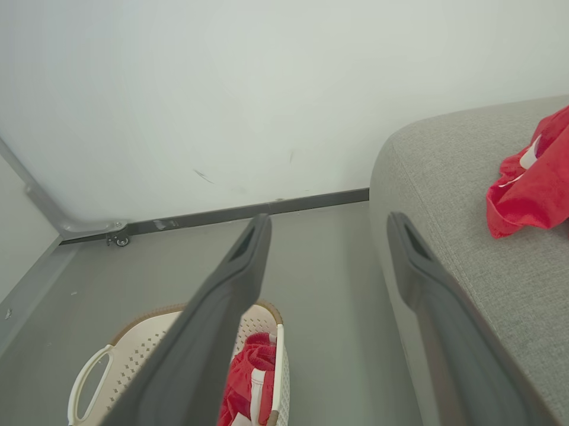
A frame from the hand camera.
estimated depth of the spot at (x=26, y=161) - 35.0 inches
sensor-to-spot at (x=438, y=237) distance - 11.9 inches
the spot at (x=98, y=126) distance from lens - 31.9 inches
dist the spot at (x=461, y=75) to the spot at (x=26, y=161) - 45.8 inches
